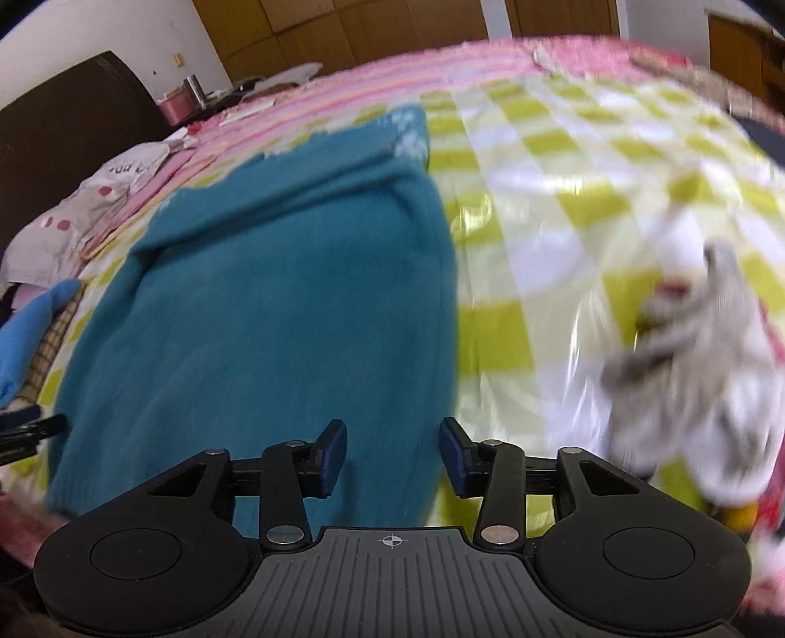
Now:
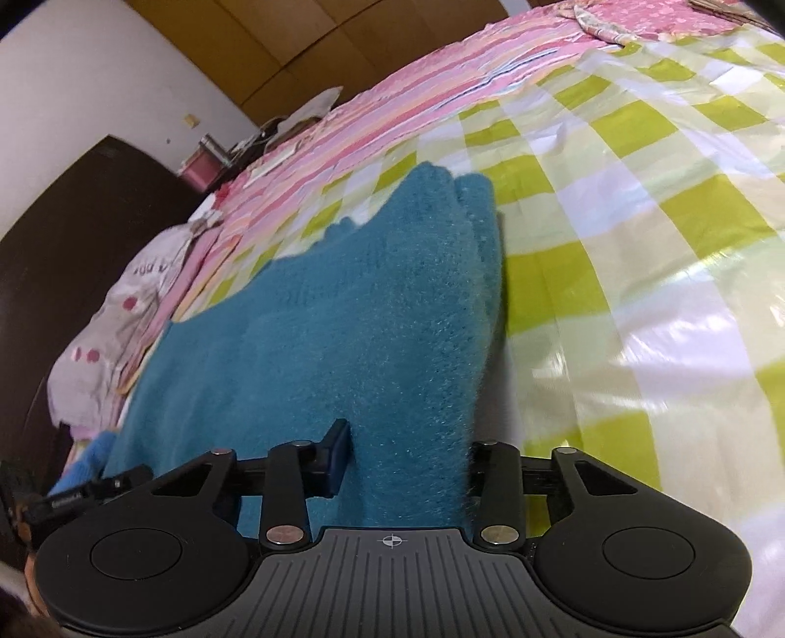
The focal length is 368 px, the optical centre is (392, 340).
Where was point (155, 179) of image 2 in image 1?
[137, 102]
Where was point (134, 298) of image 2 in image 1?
[109, 188]
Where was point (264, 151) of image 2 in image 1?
[239, 101]
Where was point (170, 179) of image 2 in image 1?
[151, 105]
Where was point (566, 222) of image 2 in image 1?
[468, 144]
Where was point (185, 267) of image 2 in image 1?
[157, 175]
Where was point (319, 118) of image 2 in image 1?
[298, 84]
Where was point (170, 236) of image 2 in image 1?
[150, 147]
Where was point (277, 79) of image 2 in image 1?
[265, 43]
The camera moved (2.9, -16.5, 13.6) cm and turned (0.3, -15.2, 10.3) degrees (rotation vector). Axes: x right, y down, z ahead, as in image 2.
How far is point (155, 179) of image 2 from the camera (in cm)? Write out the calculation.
Match in image 1: (137, 102)
Lens distortion: too large to triangulate
Depth ≈ 115.3 cm
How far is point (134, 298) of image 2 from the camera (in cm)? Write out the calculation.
Match in image 1: (109, 188)
Lens distortion: too large to triangulate
Depth ≈ 69.9 cm
